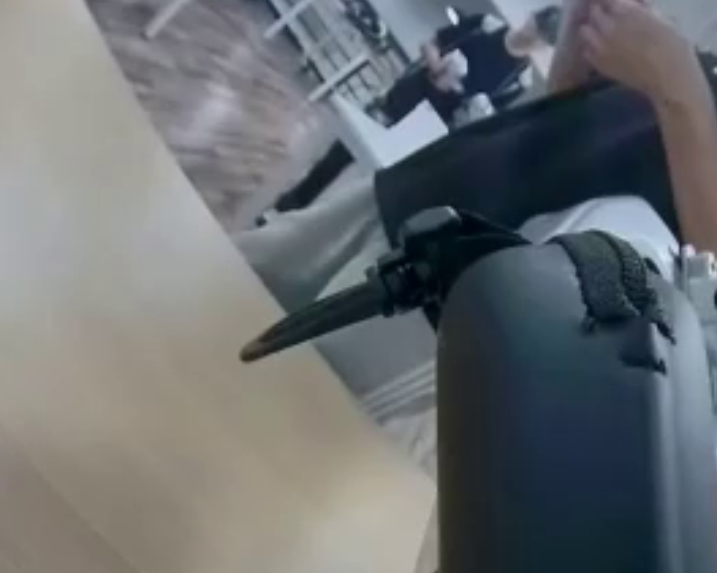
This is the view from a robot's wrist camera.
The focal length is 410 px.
The camera depth at the surface at (199, 419) is thirty-three centimetres.
The camera is separated from the surface at (517, 221) by forty-six centimetres.
Seen from the camera, the surface at (302, 397) lies at a depth of forty-four centimetres.
In the real scene, the surface at (199, 419) and the surface at (308, 471) are separated by eleven centimetres, point to point.
The surface at (446, 164) lies at a distance from the surface at (237, 468) of about forty centimetres.
Out of the surface at (446, 164) and the surface at (237, 468), the one further from the camera is the surface at (446, 164).
